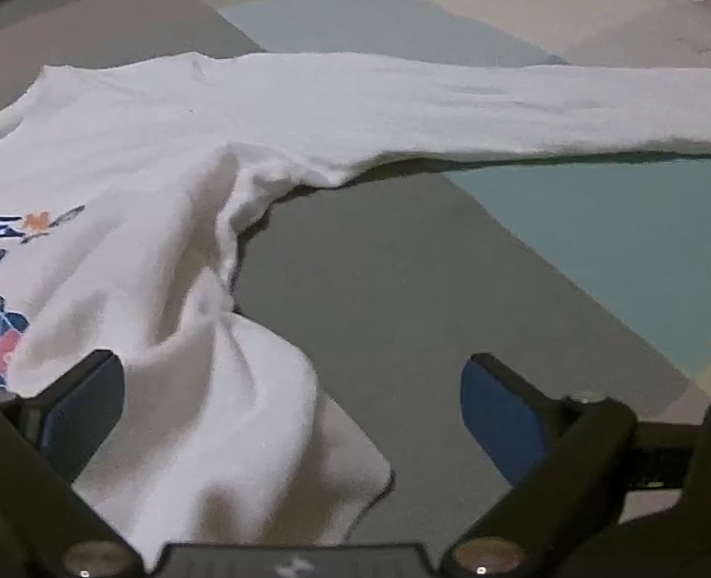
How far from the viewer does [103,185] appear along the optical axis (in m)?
0.361

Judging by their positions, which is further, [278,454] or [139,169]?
[139,169]

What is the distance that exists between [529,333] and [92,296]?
0.191 meters

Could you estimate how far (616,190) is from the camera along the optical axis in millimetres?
372

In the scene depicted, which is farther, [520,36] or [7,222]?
[520,36]

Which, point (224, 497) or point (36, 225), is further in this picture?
point (36, 225)

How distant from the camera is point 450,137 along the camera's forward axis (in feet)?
1.267

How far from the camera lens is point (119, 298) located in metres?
0.246

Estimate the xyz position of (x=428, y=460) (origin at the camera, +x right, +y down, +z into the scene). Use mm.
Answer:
(30, 68, 259)

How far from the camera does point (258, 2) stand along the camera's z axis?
1.822 ft

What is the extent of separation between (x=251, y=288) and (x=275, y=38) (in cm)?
27.2

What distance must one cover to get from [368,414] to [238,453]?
71 mm

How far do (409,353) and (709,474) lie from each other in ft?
0.720

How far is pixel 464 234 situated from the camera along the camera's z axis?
345 millimetres

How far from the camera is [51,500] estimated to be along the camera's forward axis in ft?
0.228

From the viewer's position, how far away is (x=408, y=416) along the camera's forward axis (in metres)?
0.272

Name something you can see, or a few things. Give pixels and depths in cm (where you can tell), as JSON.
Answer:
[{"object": "patchwork bed", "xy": [524, 247], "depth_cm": 33.9}, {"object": "white shirt", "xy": [86, 247]}]

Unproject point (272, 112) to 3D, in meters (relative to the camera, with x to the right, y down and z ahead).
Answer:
(-0.052, -0.111, 0.407)
